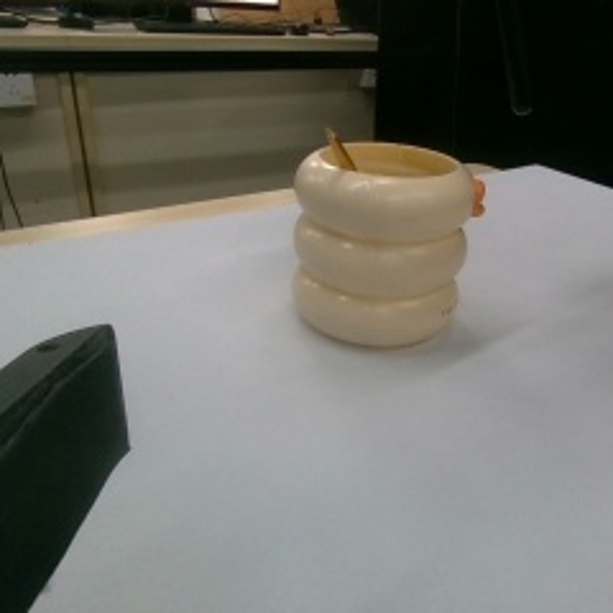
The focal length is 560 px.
the cream ribbed cup span across: 9.6 cm
the cream ribbed cup depth: 28.8 cm
